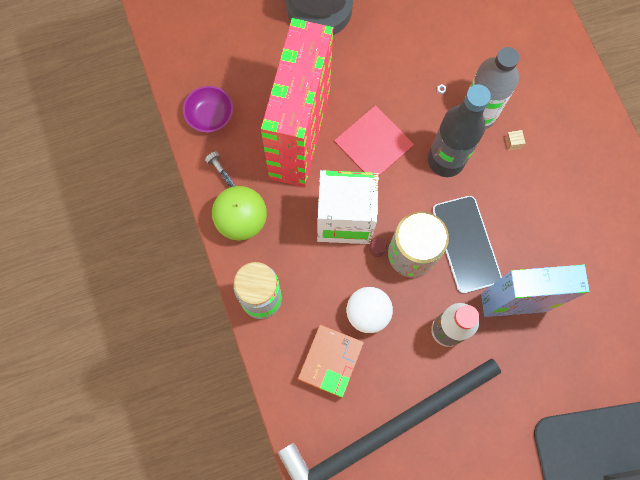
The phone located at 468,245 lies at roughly 1109 millimeters from the camera.
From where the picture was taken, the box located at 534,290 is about 925 millimeters away.
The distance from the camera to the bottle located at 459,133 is 995 millimeters.
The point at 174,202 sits 1760 millimeters from the camera.
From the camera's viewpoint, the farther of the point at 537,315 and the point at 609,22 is the point at 609,22.
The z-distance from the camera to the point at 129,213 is 1753 millimeters.
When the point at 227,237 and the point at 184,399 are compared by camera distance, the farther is the point at 184,399.
